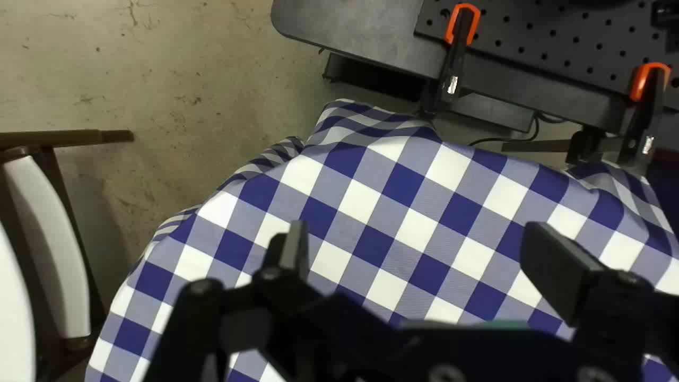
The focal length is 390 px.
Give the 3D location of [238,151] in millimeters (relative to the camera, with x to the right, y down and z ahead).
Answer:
(-301, -120, 1163)

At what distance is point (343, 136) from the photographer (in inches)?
20.19

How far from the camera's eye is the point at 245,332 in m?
0.11

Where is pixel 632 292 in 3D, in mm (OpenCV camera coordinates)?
(81, 28, 109)

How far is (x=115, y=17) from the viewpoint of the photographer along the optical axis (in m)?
1.11

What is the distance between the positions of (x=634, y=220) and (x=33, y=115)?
4.931 ft

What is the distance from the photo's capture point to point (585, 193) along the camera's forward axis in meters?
0.49

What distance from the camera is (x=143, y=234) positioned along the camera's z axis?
1.24 meters

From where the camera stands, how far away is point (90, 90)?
115.8cm

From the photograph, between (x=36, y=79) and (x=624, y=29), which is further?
(x=36, y=79)

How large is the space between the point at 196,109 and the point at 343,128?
763 mm

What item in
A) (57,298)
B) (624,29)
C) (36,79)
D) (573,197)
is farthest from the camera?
(36,79)

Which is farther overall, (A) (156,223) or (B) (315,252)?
(A) (156,223)

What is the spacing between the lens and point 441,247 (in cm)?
49.8

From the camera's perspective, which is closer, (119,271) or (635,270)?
(635,270)

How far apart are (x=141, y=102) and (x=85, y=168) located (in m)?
0.28

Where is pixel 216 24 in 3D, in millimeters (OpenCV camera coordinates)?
(-347, -470, 1097)

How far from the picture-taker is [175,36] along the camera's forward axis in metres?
1.11

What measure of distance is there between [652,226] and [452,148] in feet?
0.94

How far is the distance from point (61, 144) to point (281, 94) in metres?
0.56

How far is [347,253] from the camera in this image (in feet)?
1.65

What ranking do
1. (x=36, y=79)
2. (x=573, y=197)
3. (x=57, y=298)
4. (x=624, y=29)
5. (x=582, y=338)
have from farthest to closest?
1. (x=36, y=79)
2. (x=57, y=298)
3. (x=573, y=197)
4. (x=624, y=29)
5. (x=582, y=338)

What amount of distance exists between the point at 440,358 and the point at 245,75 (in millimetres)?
1141
